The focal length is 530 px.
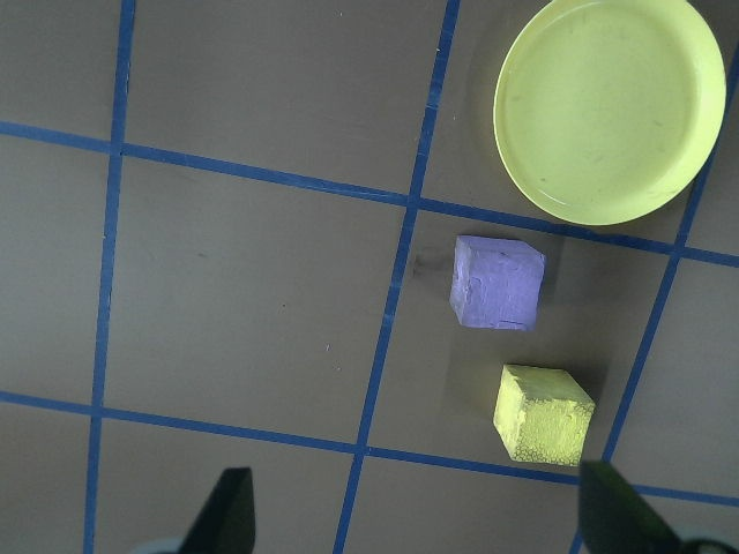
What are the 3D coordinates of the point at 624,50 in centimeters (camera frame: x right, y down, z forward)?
(19.6, -17.8, 41.8)

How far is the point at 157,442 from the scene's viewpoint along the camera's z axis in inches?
19.53

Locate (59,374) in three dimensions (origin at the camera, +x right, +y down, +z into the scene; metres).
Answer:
(-0.280, 0.088, 0.475)

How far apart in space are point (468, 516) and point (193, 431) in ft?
0.92

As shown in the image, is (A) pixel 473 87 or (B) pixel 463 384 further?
(B) pixel 463 384

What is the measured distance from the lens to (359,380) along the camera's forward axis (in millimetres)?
487

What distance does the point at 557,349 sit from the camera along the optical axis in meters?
0.49

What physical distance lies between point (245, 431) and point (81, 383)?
152 mm

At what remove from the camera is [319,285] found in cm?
46.2

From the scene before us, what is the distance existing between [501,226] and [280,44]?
9.08 inches

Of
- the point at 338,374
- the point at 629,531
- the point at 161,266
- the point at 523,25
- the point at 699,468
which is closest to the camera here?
the point at 629,531

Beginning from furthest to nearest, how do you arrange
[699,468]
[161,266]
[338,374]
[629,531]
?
1. [699,468]
2. [338,374]
3. [161,266]
4. [629,531]

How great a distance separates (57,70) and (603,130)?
43.3 centimetres

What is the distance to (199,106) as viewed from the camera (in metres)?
0.42

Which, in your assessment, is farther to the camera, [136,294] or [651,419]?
[651,419]

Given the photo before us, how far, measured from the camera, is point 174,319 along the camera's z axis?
46.5 cm

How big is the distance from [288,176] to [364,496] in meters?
0.31

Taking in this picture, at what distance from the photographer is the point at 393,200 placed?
445 millimetres

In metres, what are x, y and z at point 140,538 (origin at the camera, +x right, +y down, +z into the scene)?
(-0.230, 0.258, 0.523)

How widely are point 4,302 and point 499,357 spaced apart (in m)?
0.43

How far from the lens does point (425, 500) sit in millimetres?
523

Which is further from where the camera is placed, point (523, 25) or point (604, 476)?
point (523, 25)

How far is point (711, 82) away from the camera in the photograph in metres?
0.42
